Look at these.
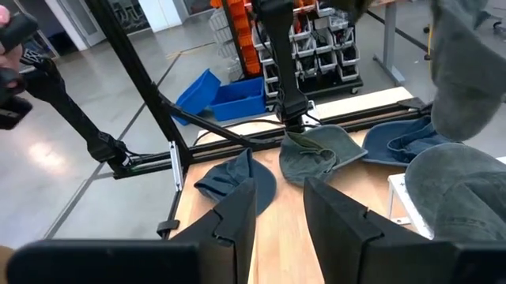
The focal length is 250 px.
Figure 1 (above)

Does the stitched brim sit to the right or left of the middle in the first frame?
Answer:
right
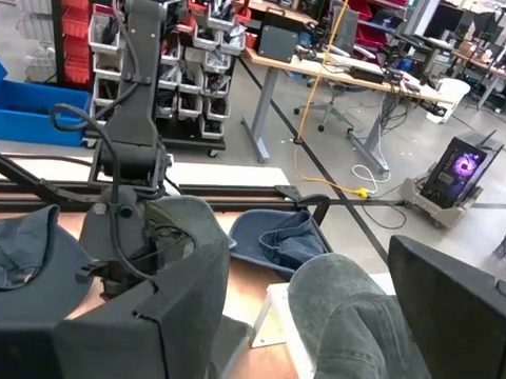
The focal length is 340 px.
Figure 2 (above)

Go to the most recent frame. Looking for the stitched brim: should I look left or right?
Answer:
left
